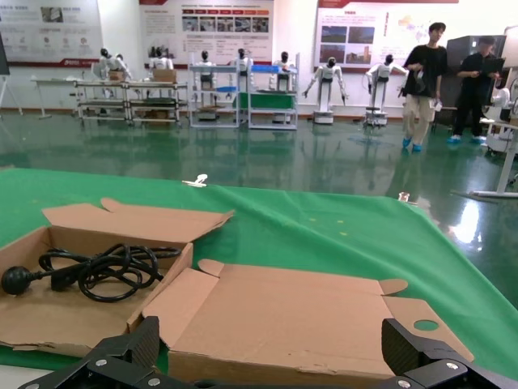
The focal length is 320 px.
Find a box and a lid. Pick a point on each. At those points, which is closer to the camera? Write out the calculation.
Box: pixel (44, 319), depth: about 38.2 cm
Lid: pixel (167, 224), depth: about 57.7 cm
Compare the depths: 38.2 < 57.7
Answer: box
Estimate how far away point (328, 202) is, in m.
0.773
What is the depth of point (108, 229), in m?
0.510
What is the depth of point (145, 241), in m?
0.485
